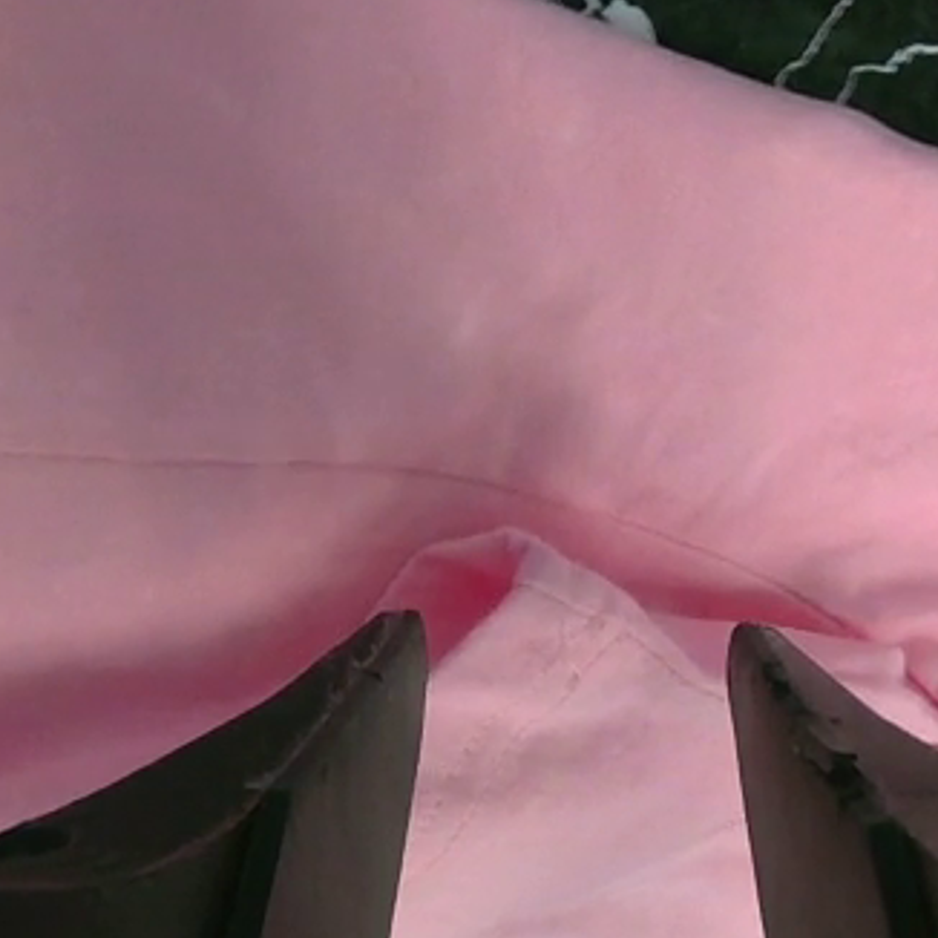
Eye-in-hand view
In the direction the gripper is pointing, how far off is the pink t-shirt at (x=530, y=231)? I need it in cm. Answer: 5.3
